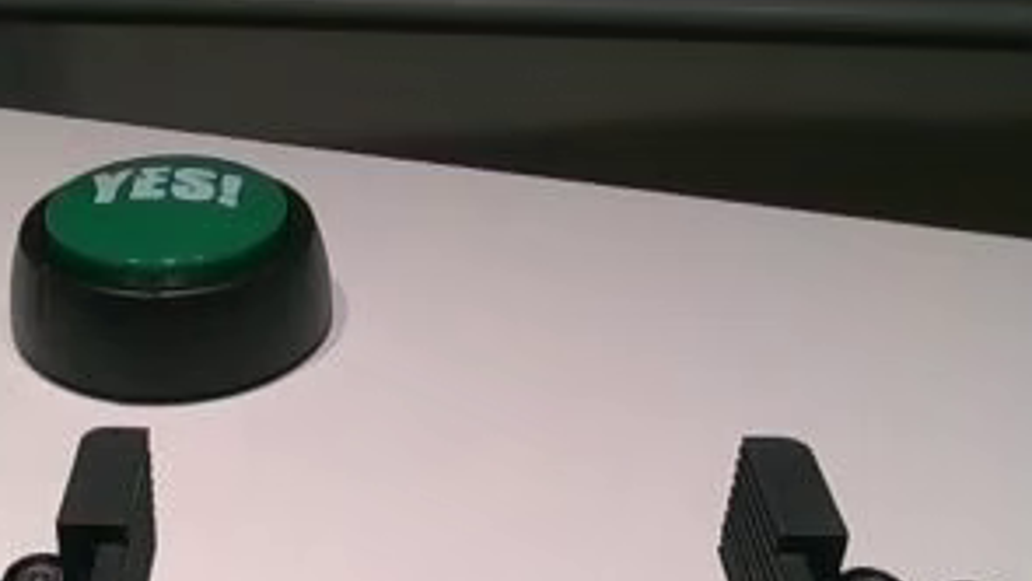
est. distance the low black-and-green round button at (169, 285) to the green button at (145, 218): 2.6 cm
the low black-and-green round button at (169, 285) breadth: 8.2 cm
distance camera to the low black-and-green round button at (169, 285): 34.0 cm
